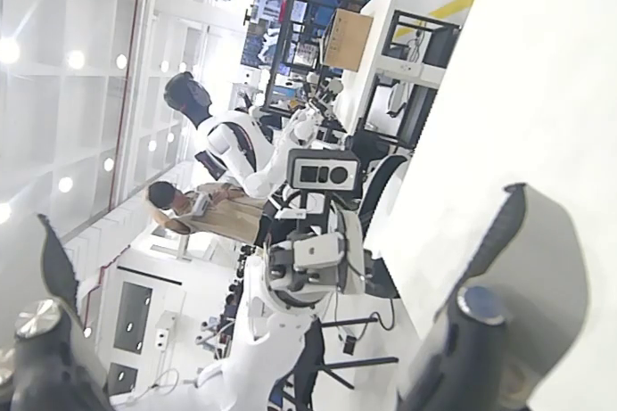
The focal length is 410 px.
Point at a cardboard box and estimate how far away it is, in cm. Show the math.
Pixel: (348, 36)
Opposite edges: (338, 67), (354, 13)
Size in the image = sqrt((354 - 338)^2 + (67 - 13)^2) = 56 px
Actual size ≈ 22.3 cm
Distance from the camera = focal length * actual size / size in the image = 410 * 22.3 / 56 = 163.3 cm
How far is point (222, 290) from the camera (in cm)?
535.8
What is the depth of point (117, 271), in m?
5.495
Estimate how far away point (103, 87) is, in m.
4.760
